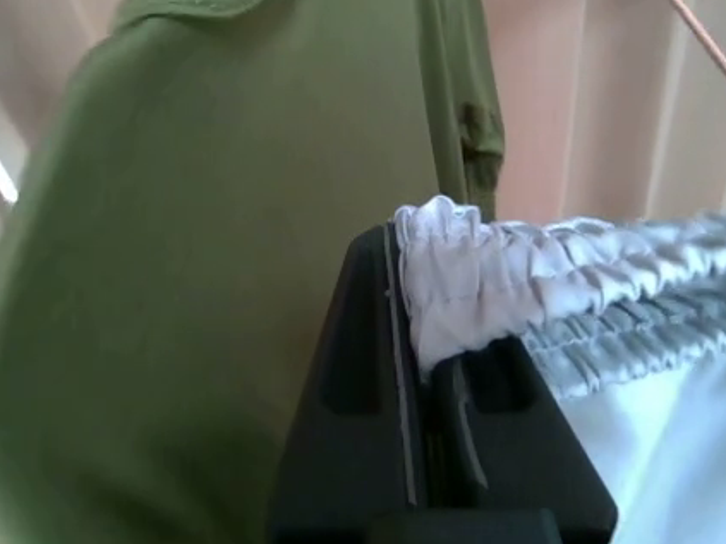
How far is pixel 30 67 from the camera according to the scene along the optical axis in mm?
456

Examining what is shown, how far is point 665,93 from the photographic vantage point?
0.634 meters

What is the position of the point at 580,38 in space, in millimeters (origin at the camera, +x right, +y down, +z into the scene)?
(230, -248, 580)

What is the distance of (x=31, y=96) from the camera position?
1.536 ft

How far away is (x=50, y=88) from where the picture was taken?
1.536 feet

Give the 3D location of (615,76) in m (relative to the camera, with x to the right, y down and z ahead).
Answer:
(0.282, -0.220, 0.613)

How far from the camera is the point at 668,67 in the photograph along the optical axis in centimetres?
61.5

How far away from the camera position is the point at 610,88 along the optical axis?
62.0cm

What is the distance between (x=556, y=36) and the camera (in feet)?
1.878

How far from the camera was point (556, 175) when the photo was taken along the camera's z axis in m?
0.671

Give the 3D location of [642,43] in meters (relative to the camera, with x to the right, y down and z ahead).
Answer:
(0.304, -0.249, 0.595)

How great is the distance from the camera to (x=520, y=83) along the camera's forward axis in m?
0.592
